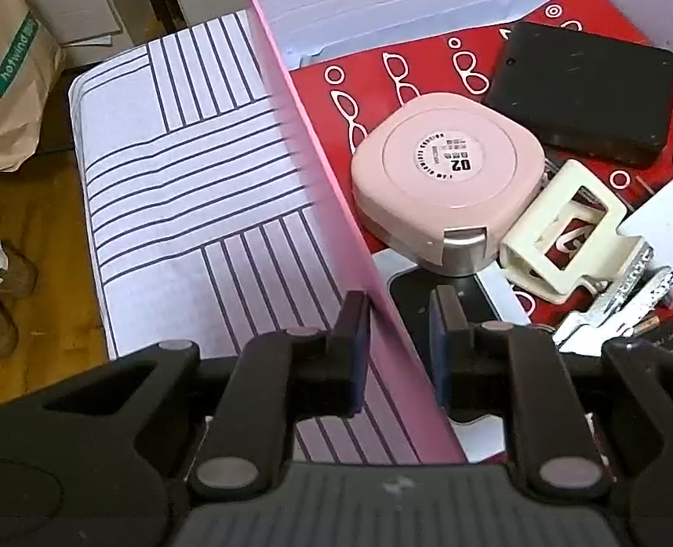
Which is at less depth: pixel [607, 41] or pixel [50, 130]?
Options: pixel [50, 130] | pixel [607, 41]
pixel [607, 41]

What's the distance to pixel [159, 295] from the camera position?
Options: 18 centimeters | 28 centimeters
28 centimeters

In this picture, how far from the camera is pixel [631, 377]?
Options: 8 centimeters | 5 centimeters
8 centimeters

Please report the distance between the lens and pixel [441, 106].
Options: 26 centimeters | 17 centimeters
26 centimeters

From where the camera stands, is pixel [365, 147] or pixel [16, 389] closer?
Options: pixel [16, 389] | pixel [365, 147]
pixel [365, 147]

